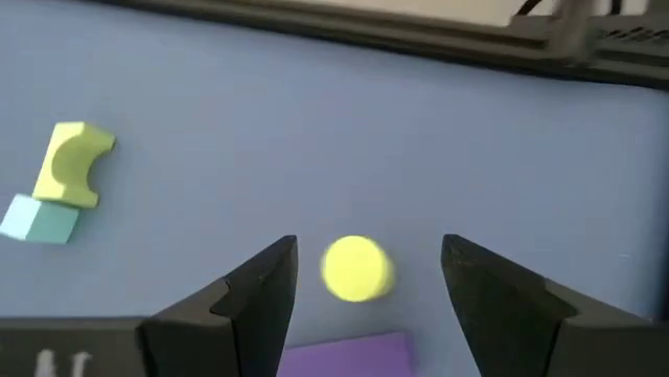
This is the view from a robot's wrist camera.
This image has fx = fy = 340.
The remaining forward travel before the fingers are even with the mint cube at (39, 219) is 12.6 cm.
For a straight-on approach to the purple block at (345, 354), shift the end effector 0.5 cm left and 9.7 cm down.
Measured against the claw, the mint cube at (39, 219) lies left.
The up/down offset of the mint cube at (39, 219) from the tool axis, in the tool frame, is 5.1 cm down.
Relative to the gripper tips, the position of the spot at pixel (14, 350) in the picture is lower.
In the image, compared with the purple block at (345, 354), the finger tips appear higher.
